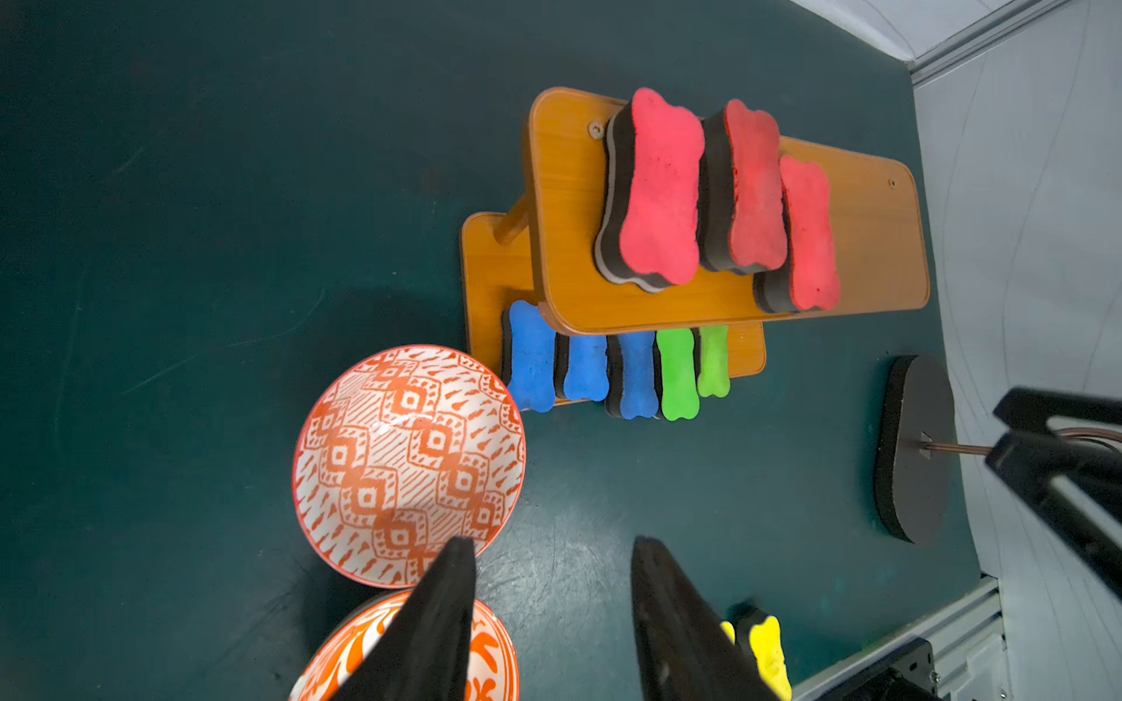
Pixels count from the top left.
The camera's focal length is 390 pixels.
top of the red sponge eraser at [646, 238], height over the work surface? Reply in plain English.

It reaches 16.2 cm.

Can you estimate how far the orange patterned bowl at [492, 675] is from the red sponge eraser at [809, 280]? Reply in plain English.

That's roughly 24.9 cm.

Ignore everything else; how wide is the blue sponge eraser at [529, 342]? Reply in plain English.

Something like 3.4 cm.

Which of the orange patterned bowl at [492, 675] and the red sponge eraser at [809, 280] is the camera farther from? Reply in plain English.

I'd go with the orange patterned bowl.

